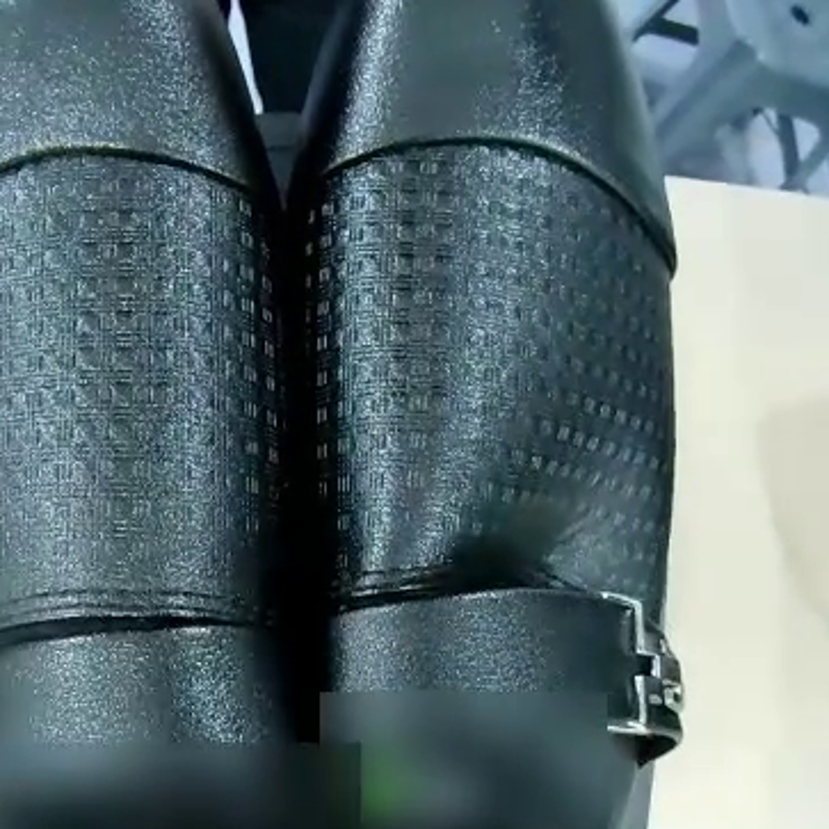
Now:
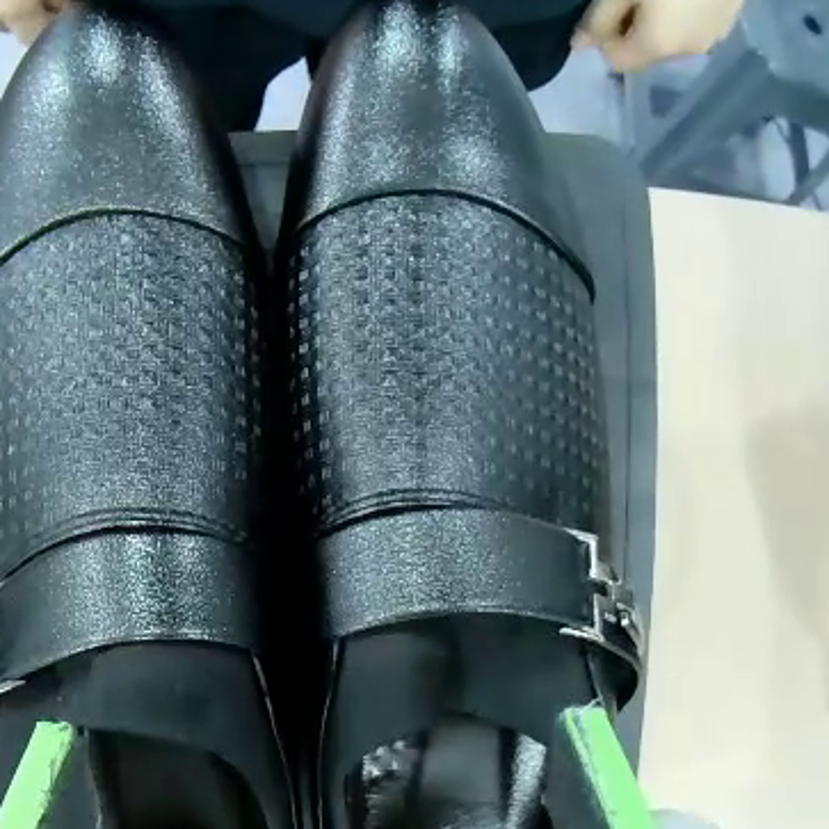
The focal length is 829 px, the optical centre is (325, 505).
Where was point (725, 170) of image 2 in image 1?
[713, 162]
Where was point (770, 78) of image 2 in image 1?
[759, 69]
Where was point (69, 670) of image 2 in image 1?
moved
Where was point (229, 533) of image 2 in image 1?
moved
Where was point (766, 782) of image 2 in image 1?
[780, 788]
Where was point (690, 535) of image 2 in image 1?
[698, 535]
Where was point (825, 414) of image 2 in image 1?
out of view
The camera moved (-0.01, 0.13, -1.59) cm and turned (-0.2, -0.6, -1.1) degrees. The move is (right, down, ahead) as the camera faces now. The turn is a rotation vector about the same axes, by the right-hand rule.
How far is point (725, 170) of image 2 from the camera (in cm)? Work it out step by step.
Same point in image 1: (713, 162)
Lens distortion: too large to triangulate
Depth ≈ 122.4 cm
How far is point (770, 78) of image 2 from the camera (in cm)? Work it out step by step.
Same point in image 1: (759, 69)
Lens distortion: too large to triangulate
Depth ≈ 90.6 cm
